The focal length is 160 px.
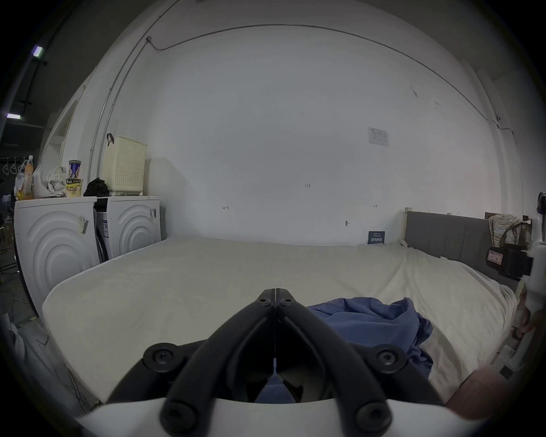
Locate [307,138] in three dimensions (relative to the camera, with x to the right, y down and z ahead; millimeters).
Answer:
(276, -658, 1194)

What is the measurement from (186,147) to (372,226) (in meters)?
1.79

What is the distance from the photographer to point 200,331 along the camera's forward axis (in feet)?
1.00

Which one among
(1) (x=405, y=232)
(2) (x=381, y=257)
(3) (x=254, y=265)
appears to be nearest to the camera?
(3) (x=254, y=265)

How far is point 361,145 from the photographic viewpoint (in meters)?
1.17

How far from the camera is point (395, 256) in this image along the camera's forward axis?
82.6cm

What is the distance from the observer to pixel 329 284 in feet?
1.88

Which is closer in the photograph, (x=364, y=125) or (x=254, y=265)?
(x=254, y=265)

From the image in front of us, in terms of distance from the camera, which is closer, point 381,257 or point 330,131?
point 381,257

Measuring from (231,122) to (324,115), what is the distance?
2.641 feet

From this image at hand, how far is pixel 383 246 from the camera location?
42.90 inches

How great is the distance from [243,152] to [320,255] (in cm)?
97.0

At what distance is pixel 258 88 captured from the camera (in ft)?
3.82

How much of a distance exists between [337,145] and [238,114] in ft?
2.90

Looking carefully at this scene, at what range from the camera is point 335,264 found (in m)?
0.78

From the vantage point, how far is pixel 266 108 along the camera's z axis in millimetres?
1184

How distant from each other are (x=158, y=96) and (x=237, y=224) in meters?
1.82

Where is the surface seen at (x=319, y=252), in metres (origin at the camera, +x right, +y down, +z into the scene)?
(0.292, 0.212, 0.989)

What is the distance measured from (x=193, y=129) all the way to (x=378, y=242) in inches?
77.25

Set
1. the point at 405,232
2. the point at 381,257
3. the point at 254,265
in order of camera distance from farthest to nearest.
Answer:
the point at 405,232 > the point at 381,257 > the point at 254,265

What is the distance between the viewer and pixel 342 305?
1.203 ft

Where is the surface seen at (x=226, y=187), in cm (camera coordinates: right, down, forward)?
(-38.4, -25.8, 126.4)
